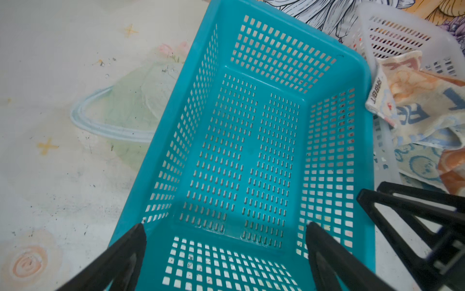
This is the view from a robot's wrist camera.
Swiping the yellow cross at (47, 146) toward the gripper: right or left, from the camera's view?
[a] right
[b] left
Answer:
a
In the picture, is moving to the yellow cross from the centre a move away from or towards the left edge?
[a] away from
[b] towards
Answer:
b
